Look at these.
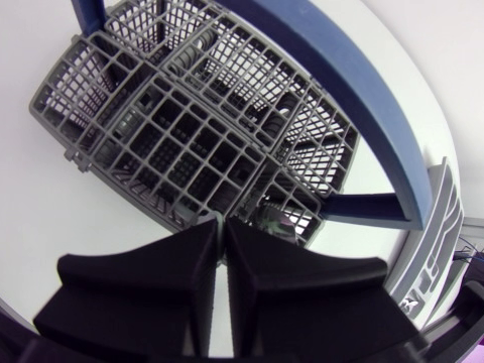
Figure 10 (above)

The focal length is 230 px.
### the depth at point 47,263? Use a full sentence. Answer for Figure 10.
The distance between the lens and point 47,263 is 19.1 centimetres.

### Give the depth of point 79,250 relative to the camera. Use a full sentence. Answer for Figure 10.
Point 79,250 lies at roughly 20.7 centimetres from the camera.

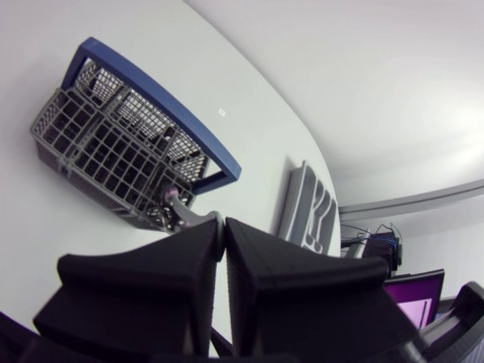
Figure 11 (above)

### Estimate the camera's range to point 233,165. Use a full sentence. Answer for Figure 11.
Point 233,165 has a depth from the camera of 23.7 centimetres.

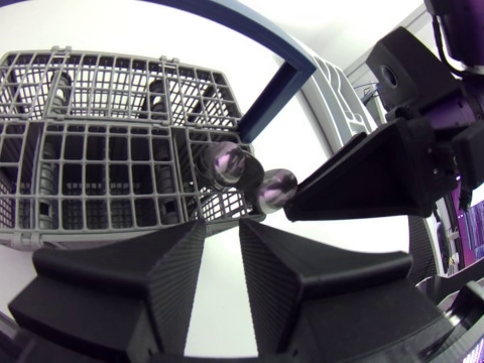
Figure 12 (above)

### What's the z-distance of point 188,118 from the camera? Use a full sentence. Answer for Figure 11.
The camera depth at point 188,118 is 19.1 centimetres.

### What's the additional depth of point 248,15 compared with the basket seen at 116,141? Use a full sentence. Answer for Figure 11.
The range offset of point 248,15 beyond the basket seen at 116,141 is 30.2 centimetres.

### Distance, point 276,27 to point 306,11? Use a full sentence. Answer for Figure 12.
Point 306,11 lies at a distance from point 276,27 of about 87.2 centimetres.

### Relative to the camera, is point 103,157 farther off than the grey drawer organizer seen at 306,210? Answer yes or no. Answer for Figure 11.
no

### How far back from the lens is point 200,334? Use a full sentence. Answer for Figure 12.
The camera depth at point 200,334 is 21.0 centimetres.

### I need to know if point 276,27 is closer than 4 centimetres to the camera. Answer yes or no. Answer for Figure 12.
no

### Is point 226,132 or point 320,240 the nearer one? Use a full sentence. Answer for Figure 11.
Of point 226,132 and point 320,240, the shallower in depth is point 226,132.

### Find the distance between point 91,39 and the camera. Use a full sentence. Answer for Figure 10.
From where the picture was taken, point 91,39 is about 10.3 centimetres away.

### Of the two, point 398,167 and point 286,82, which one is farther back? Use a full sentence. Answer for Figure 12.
Comparing point 286,82 and point 398,167, the more distant object is point 286,82.

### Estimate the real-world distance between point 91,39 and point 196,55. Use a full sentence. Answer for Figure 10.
As the crow flies, point 91,39 to point 196,55 is 7.5 centimetres.

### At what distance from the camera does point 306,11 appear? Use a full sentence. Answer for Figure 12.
The camera is separated from point 306,11 by 69.1 centimetres.

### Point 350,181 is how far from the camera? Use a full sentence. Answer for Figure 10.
Seen from the camera, point 350,181 lies at a depth of 32.5 centimetres.

